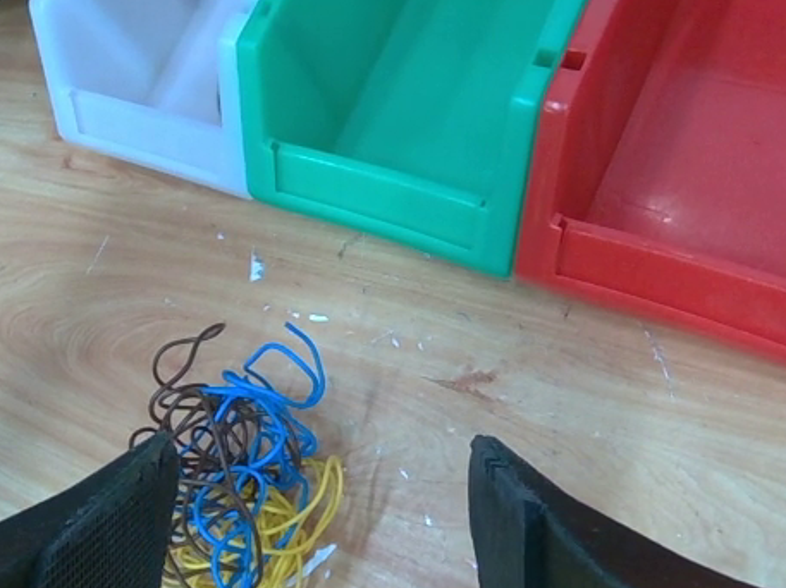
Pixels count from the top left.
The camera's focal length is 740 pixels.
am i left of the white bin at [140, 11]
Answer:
No.
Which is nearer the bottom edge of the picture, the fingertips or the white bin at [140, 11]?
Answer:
The fingertips are nearer the bottom of the picture than the white bin at [140, 11].
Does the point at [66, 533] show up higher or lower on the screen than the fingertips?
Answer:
The point at [66, 533] is lower in the camera image.
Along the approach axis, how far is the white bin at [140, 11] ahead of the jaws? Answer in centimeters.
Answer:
29.2 centimeters ahead.
